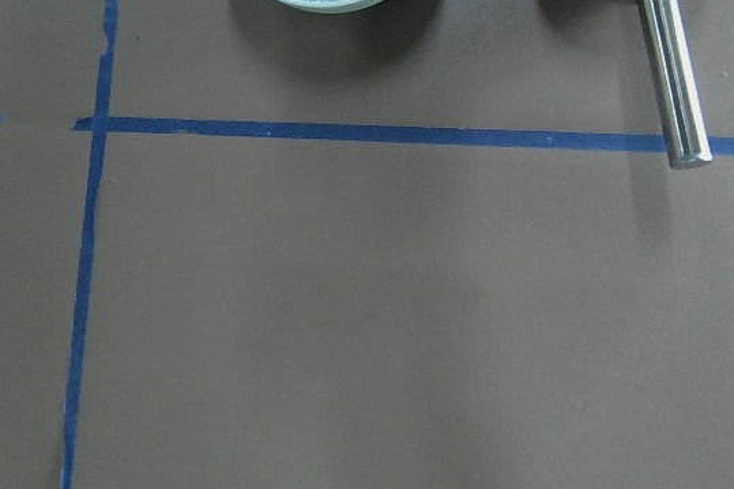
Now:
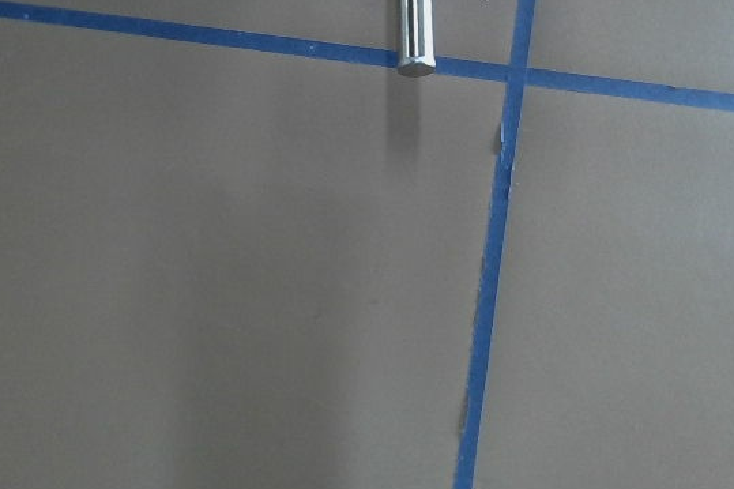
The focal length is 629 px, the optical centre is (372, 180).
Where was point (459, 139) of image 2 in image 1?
[713, 218]
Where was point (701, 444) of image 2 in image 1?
out of view
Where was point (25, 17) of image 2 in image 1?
[267, 134]
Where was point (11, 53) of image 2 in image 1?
[258, 170]
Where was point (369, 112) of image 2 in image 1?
[616, 198]
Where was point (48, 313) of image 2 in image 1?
[319, 419]
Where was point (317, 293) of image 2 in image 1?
[584, 384]
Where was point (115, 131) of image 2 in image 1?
[364, 237]
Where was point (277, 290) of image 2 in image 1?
[541, 384]
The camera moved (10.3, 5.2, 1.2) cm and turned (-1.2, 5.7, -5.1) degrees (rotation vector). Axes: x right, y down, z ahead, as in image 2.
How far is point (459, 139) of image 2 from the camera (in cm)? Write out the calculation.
Match in image 1: (713, 218)
Lens distortion: small
Corrected for the turn = (713, 218) rotated by (1.2, -5.7, 5.1) degrees = (632, 229)
Disparity in x = 632 - 459 = 173 px
Pixels from centre = 632 - 372 = 260 px
Depth = (focal length × move right - pixels from centre × move ahead) / disparity = (629 × 10.3 - 260 × 1.2) / 173 = (6478.7 - 312) / 173 = 6166.7 / 173 = 35.6 cm
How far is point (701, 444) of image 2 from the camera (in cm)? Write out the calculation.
Match in image 1: out of view, so can't triangulate
Depth by eye ≈ 34.4 cm
